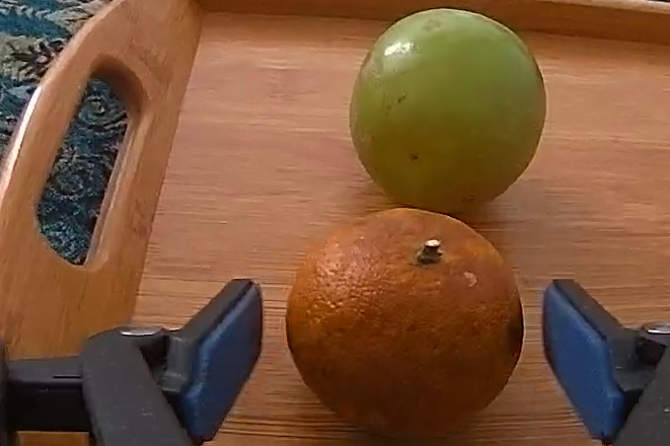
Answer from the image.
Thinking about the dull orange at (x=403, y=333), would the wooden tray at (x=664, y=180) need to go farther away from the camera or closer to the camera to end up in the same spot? closer
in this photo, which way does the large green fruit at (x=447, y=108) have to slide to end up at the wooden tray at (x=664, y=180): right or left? right
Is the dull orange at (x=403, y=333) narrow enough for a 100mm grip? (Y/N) Y
